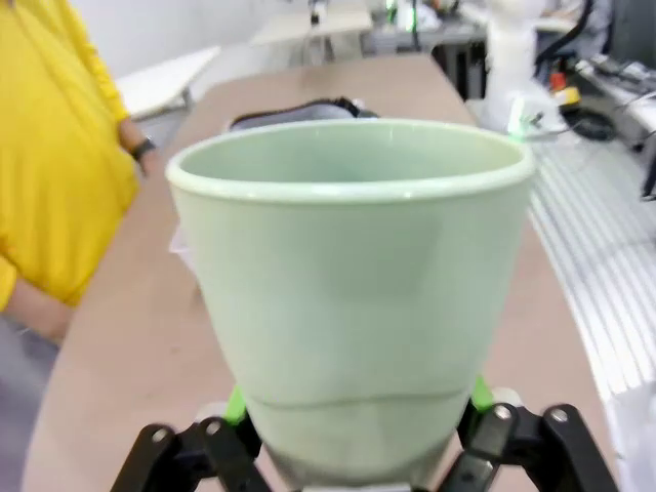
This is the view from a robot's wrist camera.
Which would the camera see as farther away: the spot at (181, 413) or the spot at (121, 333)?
The spot at (121, 333).
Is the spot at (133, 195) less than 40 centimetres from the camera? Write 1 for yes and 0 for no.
0
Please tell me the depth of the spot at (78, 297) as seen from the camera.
51.8 centimetres.
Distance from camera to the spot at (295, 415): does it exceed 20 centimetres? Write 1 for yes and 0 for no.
0
